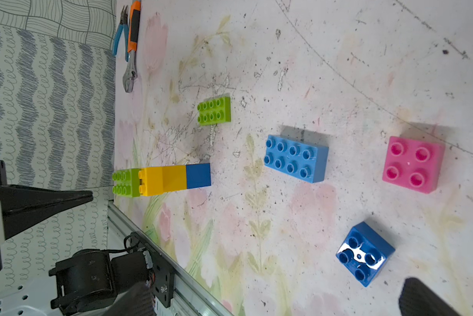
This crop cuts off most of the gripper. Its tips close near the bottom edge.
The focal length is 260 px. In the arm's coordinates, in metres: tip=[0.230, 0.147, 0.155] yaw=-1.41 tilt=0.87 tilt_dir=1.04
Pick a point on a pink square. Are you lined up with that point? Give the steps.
Pink square: pixel (412, 165)
Where the gripper would land if it went straight down: (400, 225)
Error right in the picture ≈ 0.015 m
Error up in the picture ≈ 0.044 m
Picture right, in the arm's axes = (cos(yaw), sin(yaw)) = (cos(-1.41), sin(-1.41)) = (0.160, -0.987)
Picture up, in the arm's axes = (-sin(yaw), cos(yaw)) = (0.987, 0.160)
Move = error right × picture right + error up × picture up = 0.015 × (0.160, -0.987) + 0.044 × (0.987, 0.160) = (0.046, -0.008) m
Target = tip + move = (0.230, 0.147) + (0.046, -0.008) = (0.276, 0.139) m
Distance to move = √(0.046² + (-0.008)²) = 0.047 m
Lined up (within 0.02 m)? 0.047 ≥ 0.02, so no
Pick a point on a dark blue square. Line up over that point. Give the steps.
Dark blue square: pixel (366, 254)
Where the gripper would land if it went straight down: (400, 225)
Error right in the picture ≈ -0.019 m
Error up in the picture ≈ -0.020 m
Picture right, in the arm's axes = (cos(yaw), sin(yaw)) = (cos(-1.41), sin(-1.41)) = (0.160, -0.987)
Picture up, in the arm's axes = (-sin(yaw), cos(yaw)) = (0.987, 0.160)
Move = error right × picture right + error up × picture up = -0.019 × (0.160, -0.987) + (-0.020) × (0.987, 0.160) = (-0.023, 0.016) m
Target = tip + move = (0.230, 0.147) + (-0.023, 0.016) = (0.207, 0.163) m
Distance to move = √((-0.023)² + 0.016²) = 0.028 m
Lined up before the move (within 0.02 m)? 0.028 ≥ 0.02, so no
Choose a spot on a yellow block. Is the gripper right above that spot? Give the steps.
Yellow block: pixel (163, 180)
Where the gripper would land if it went straight down: (400, 225)
Error right in the picture ≈ -0.249 m
Error up in the picture ≈ 0.023 m
Picture right, in the arm's axes = (cos(yaw), sin(yaw)) = (cos(-1.41), sin(-1.41)) = (0.160, -0.987)
Picture up, in the arm's axes = (-sin(yaw), cos(yaw)) = (0.987, 0.160)
Move = error right × picture right + error up × picture up = -0.249 × (0.160, -0.987) + 0.023 × (0.987, 0.160) = (-0.017, 0.249) m
Target = tip + move = (0.230, 0.147) + (-0.017, 0.249) = (0.213, 0.396) m
Distance to move = √((-0.017)² + 0.249²) = 0.250 m
Lined up (within 0.02 m)? 0.250 ≥ 0.02, so no
